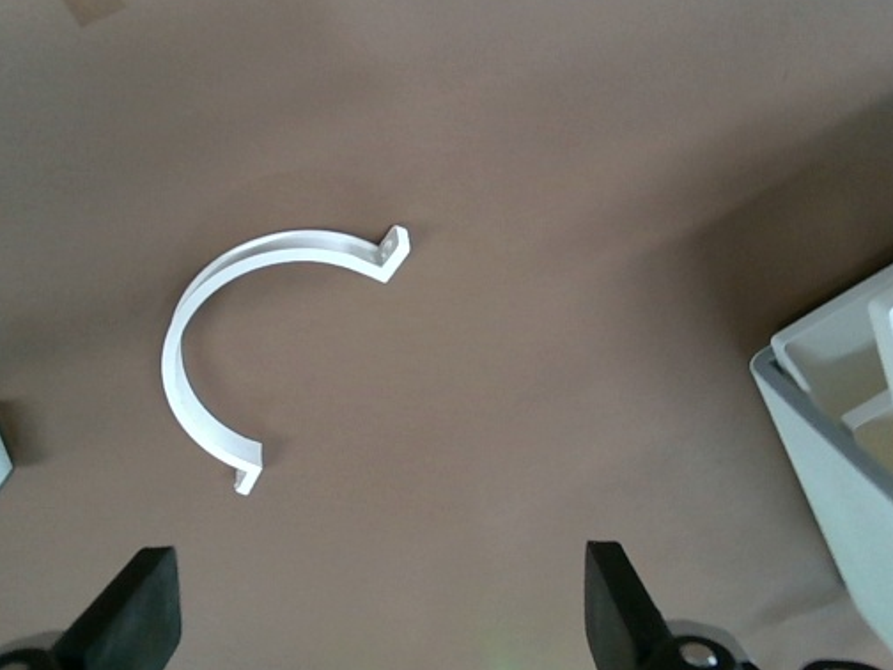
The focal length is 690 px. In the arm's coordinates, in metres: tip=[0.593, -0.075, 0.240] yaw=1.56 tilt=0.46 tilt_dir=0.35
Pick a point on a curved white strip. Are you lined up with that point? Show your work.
Curved white strip: pixel (295, 245)
Going straight down, the gripper lands at: (328, 194)
Offset right in the picture ≈ -0.021 m
Offset up in the picture ≈ -0.025 m
Picture right, in the arm's axes = (cos(yaw), sin(yaw)) = (cos(1.56), sin(1.56)) = (0.011, 1.000)
Picture up, in the arm's axes = (-sin(yaw), cos(yaw)) = (-1.000, 0.011)
Move = offset right × picture right + offset up × picture up = -0.021 × (0.011, 1.000) + (-0.025) × (-1.000, 0.011) = (0.025, -0.021) m
New position = tip + move = (0.593, -0.075) + (0.025, -0.021) = (0.618, -0.096) m
Length of the move = √(0.025² + (-0.021)²) = 0.033 m
Lined up (within 0.02 m)? 0.033 ≥ 0.02, so no
